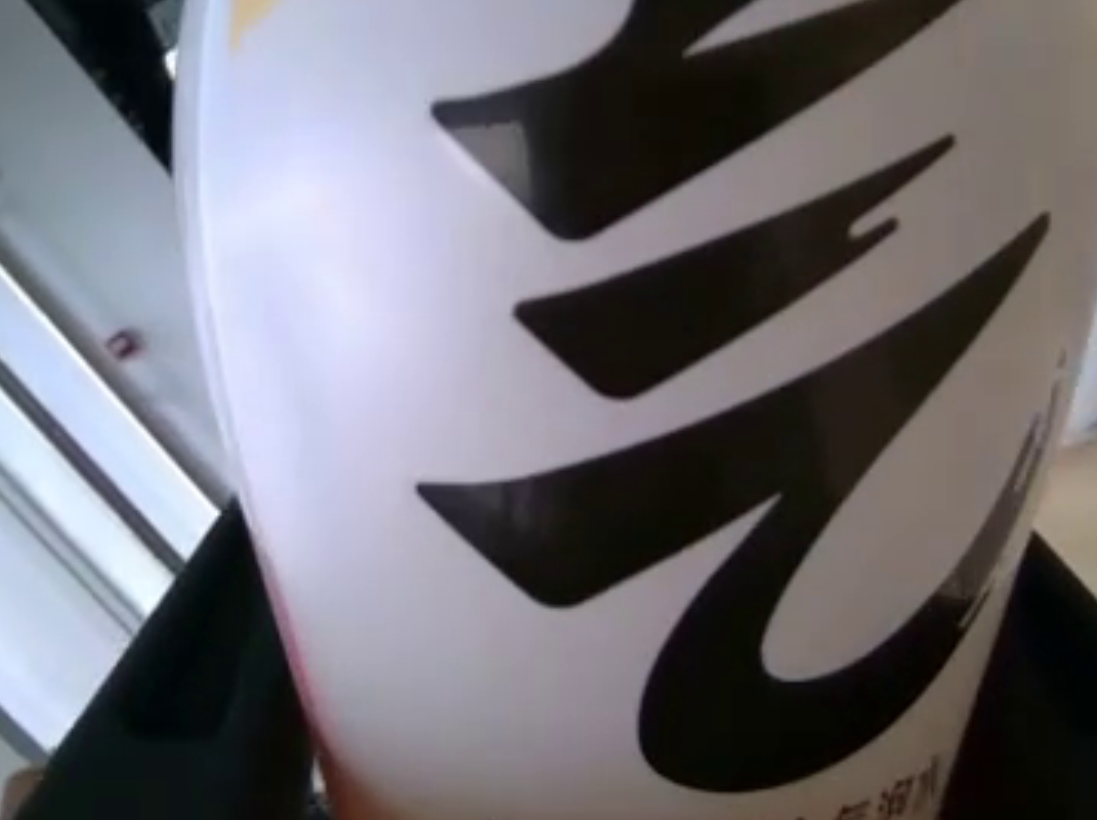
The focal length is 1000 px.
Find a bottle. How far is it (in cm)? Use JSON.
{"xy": [646, 182], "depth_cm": 5.5}
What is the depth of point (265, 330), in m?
0.063
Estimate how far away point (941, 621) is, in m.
0.071
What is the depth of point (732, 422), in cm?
6.0
